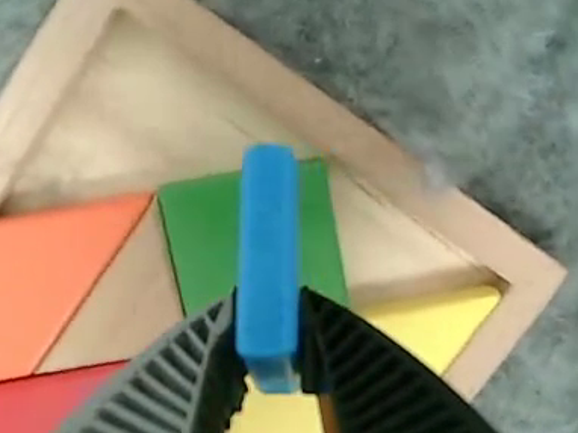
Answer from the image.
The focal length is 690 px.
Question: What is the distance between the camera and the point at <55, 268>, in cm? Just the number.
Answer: 14.5

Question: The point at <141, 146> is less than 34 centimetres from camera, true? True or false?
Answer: true

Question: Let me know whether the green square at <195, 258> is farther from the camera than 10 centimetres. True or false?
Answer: true

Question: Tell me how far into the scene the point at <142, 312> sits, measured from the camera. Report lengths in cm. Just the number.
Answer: 14.9

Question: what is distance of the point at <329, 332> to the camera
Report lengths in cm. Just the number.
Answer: 11.2

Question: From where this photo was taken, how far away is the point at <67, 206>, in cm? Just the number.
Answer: 14.7

